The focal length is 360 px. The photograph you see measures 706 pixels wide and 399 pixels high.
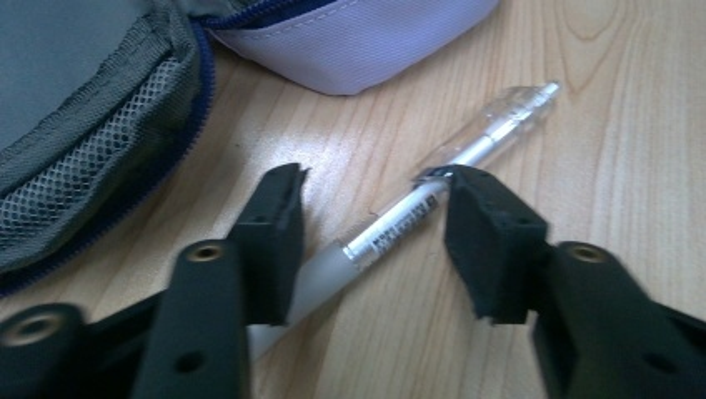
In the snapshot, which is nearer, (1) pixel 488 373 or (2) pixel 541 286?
(2) pixel 541 286

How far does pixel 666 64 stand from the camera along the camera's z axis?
0.461ft

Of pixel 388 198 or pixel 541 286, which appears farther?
pixel 388 198

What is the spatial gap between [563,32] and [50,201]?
0.18 meters

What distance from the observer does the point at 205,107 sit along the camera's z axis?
0.328ft

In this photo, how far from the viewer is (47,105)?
0.319 ft

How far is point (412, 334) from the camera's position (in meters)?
0.10

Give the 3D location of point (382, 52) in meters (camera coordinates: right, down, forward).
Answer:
(0.010, -0.049, 0.120)

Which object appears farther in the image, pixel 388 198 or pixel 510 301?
pixel 388 198

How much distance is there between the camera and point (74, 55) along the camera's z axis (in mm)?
100

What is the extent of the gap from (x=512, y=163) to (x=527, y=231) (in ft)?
0.20

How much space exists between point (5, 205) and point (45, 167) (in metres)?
0.01

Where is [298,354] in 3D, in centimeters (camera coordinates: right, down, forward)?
(-1.5, 4.2, 9.7)

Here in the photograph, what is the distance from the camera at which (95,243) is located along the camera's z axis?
10.8 centimetres

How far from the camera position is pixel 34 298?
102 mm

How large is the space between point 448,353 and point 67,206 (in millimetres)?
106

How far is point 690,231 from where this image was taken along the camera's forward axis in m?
0.11
